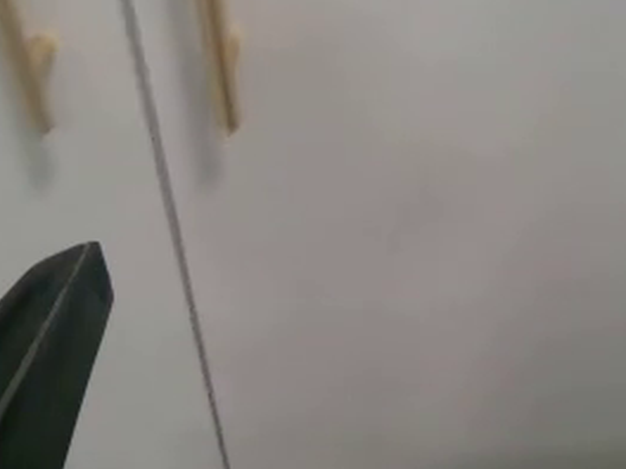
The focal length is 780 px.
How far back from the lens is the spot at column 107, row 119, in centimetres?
About 33.2cm.

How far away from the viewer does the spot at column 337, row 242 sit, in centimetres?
The spot at column 337, row 242 sits about 37.6cm away.

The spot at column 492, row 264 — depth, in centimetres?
Roughly 38.4cm from the viewpoint.

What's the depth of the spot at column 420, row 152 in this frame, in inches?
13.4in.

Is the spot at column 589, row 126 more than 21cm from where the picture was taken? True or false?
true

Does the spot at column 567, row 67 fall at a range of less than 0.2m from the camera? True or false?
false

